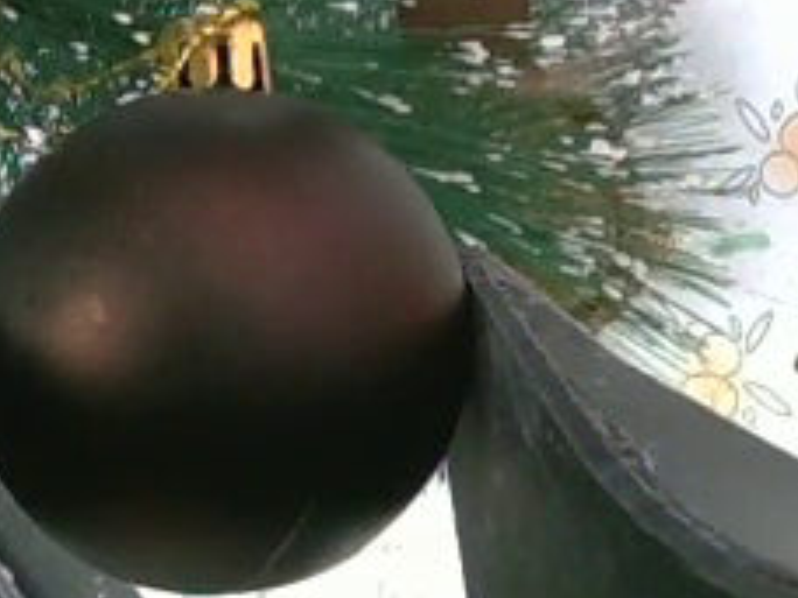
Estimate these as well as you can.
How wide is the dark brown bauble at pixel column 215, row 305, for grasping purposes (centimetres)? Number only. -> 4.7
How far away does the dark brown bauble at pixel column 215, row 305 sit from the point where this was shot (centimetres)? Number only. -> 11.7
